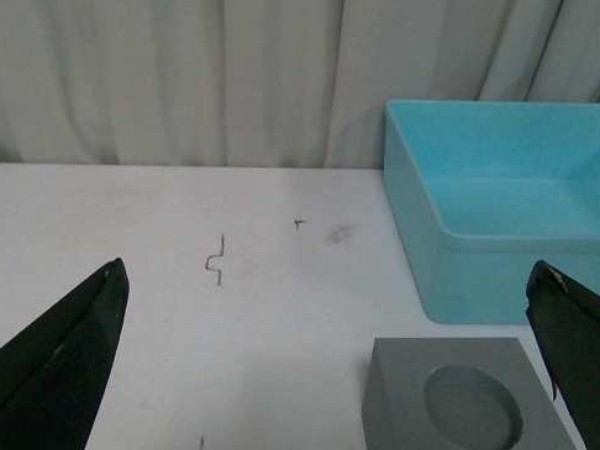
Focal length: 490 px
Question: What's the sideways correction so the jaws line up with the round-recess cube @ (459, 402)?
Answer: 98 mm right

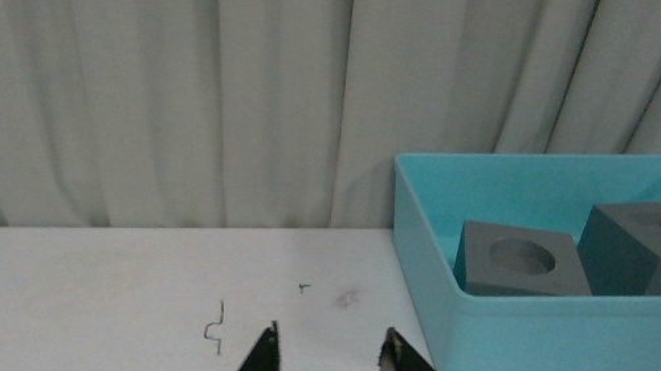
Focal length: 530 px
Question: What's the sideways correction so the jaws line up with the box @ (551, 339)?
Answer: 190 mm right

